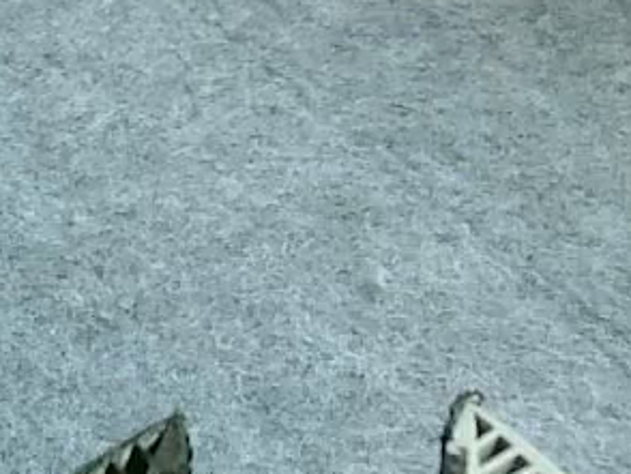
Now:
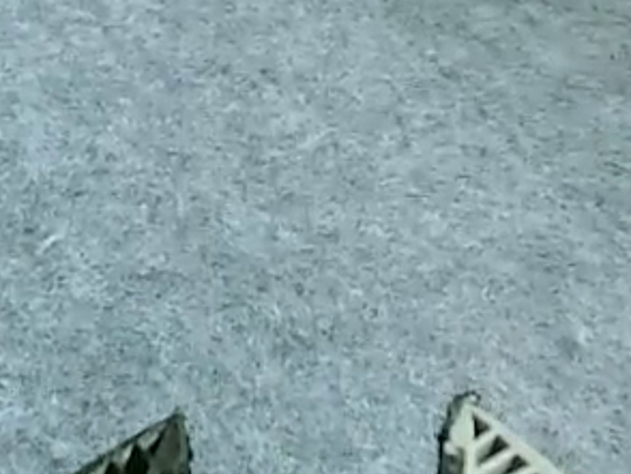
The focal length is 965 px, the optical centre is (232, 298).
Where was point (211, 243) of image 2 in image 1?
[5, 237]
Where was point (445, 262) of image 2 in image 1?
[243, 223]
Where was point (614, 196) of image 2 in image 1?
[403, 136]
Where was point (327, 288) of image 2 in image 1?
[127, 266]
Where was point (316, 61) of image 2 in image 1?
[99, 39]
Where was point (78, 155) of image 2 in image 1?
out of view
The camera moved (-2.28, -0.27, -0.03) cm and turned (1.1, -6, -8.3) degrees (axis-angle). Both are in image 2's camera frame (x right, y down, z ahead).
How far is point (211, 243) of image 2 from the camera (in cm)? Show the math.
Match in image 1: (5, 237)
Lens distortion: small
Without the rotation = (5, 237) rotated by (-1.1, 6, 8.3) degrees = (119, 232)
Disparity in x = 119 - 211 = -92 px
Pixels from centre = 119 - 232 = -113 px
Depth = (focal length · move right - pixels from centre · move ahead) / disparity = (965 · (-2.28) - (-113) · (-0.03)) / (-92) = (-2200.2 - 3.39) / (-92) = -2203.59 / (-92) = 24.0 cm
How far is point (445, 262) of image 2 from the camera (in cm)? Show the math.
Match in image 1: (243, 223)
Lens distortion: small
Without the rotation = (243, 223) rotated by (-1.1, 6, 8.3) degrees = (354, 251)
Disparity in x = 354 - 445 = -91 px
Pixels from centre = 354 - 232 = 122 px
Depth = (focal length · move right - pixels from centre · move ahead) / disparity = (965 · (-2.28) - 122 · (-0.03)) / (-91) = (-2200.2 - (-3.66)) / (-91) = -2196.54 / (-91) = 24.1 cm
